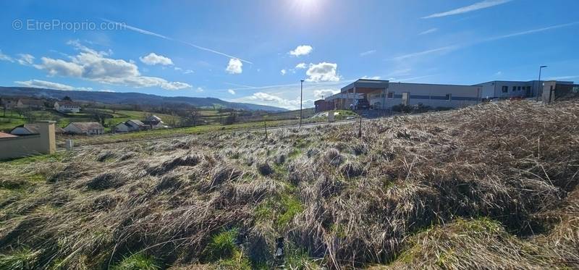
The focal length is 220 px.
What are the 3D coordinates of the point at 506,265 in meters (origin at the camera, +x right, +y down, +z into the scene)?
(2.28, 1.37, 2.26)

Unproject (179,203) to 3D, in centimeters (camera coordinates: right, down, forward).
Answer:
(-209, 129, 409)

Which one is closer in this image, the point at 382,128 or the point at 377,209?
the point at 377,209

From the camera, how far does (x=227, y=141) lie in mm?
9461

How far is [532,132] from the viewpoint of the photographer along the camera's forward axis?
4430 mm

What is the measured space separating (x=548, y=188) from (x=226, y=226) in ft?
16.1

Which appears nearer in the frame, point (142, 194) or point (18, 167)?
point (142, 194)

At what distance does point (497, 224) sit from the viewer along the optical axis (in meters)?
2.94

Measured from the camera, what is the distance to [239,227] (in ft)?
11.1

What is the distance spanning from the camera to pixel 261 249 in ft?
9.90

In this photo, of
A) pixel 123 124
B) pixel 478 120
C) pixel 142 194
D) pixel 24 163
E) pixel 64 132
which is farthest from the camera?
pixel 123 124

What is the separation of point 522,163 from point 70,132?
1526 inches

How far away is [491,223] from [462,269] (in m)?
1.18

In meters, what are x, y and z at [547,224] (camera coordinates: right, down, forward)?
(3.46, 1.20, 2.89)

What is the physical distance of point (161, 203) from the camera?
4.05m

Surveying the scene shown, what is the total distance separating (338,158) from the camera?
547cm

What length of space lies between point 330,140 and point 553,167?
4935mm

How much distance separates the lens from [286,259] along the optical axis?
286cm

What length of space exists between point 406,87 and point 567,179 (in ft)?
104

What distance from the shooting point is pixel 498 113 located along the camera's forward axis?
5805mm

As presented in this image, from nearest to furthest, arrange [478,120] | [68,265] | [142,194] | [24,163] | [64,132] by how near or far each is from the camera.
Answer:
[68,265] < [142,194] < [478,120] < [24,163] < [64,132]

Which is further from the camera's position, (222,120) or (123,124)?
(123,124)

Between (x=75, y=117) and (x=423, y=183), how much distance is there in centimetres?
5684
